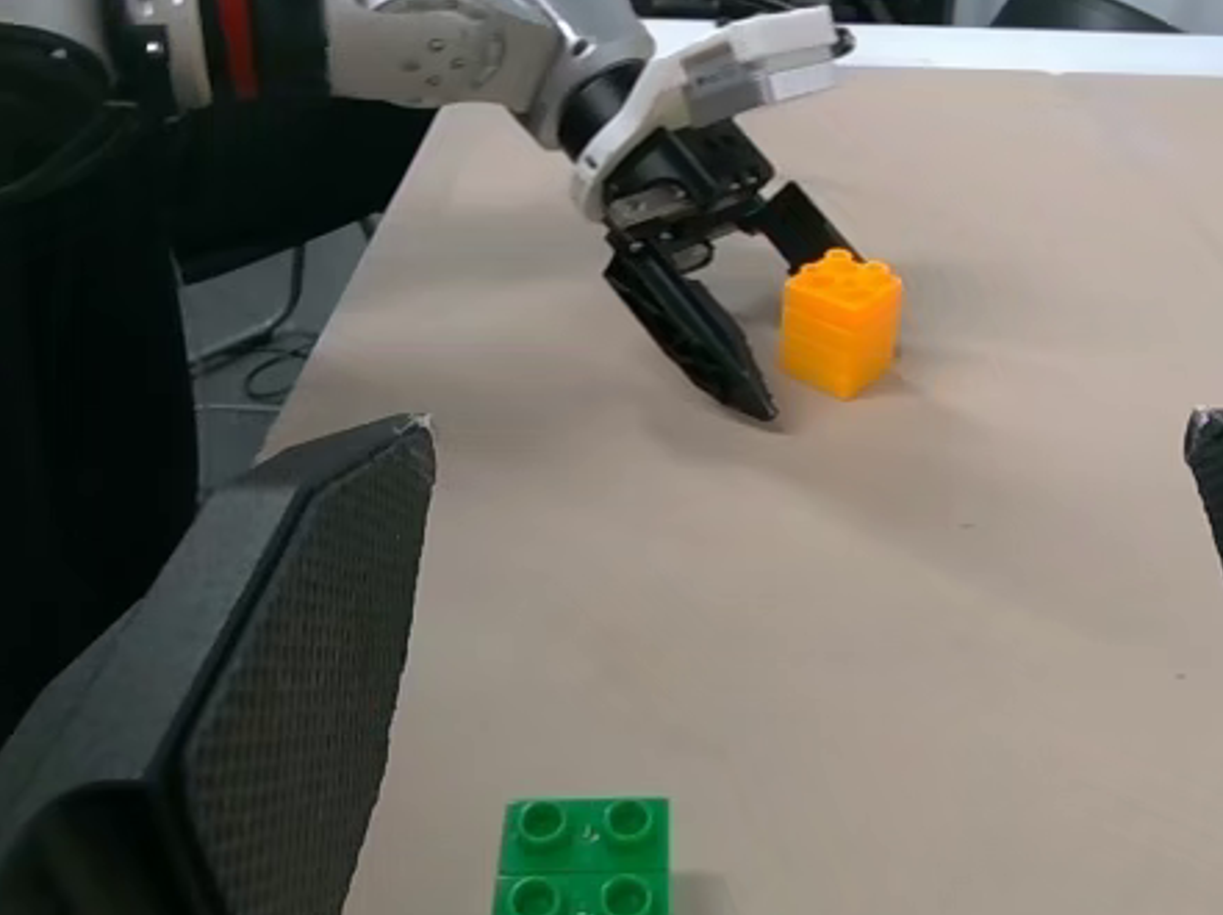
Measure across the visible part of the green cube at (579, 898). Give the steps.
Physical span ≈ 2.9 cm
Edge pixels: (495, 898), (669, 898)
Span in pixels = 669 - 495 = 174 px
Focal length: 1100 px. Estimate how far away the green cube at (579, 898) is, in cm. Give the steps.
Distance = focal length · physical span / span in pixels = 1100 · 2.9 / 174 = 18.3 cm
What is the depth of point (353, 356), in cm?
39.0
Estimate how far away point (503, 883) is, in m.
0.186
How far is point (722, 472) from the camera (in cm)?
34.2
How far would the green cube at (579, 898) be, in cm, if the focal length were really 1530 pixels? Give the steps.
Distance = focal length · physical span / span in pixels = 1530 · 2.9 / 174 = 25.5 cm
